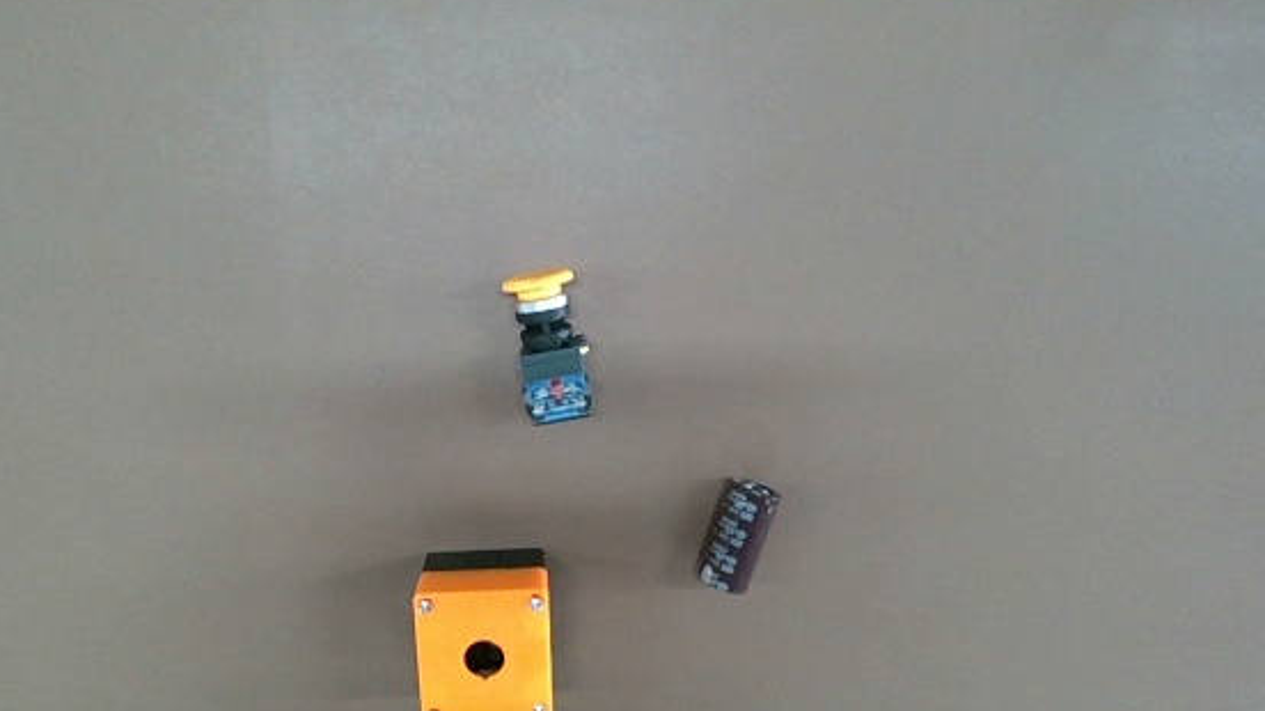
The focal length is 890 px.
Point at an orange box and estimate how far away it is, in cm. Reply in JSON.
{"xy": [482, 602], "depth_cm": 47.1}
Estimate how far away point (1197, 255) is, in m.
0.495
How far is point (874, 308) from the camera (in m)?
0.499
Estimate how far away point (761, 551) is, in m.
0.533
